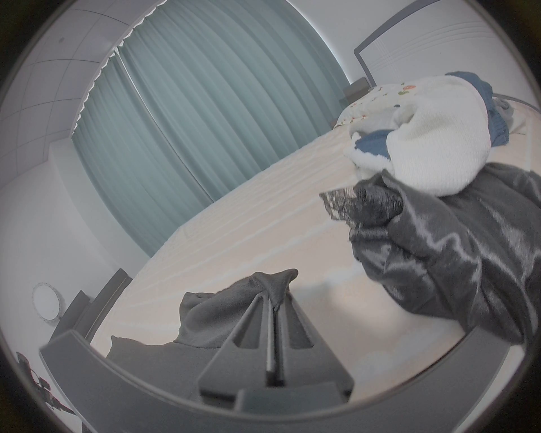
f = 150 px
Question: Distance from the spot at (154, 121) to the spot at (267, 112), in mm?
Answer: Just about 1126 millimeters.

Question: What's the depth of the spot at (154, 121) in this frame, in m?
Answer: About 1.051 meters.

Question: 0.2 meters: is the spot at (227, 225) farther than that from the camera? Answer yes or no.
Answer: Yes.

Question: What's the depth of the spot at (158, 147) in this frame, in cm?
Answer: Its depth is about 117.6 centimeters.

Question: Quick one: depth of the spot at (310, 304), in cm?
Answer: Roughly 11.3 centimeters from the viewpoint.

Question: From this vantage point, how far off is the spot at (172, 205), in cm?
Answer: 148.3 centimeters from the camera.

